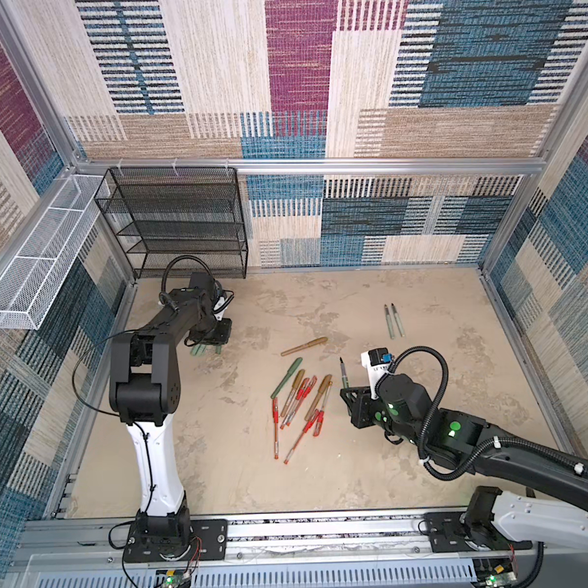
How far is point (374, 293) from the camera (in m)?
1.16
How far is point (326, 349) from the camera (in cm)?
103.8
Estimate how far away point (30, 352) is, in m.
0.80
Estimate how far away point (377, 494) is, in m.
0.80
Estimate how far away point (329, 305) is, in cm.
113.2
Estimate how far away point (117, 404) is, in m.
0.56
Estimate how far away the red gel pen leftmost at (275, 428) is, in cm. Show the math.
Physical span ≈ 14.5 cm
Edge pixels: (275, 398), (275, 459)
Apparent span = 459 - 398 = 61 px
Focal length ≈ 370 px
Distance = focal length × physical span / apparent span = 370 × 14.5 / 61 = 88.0 cm
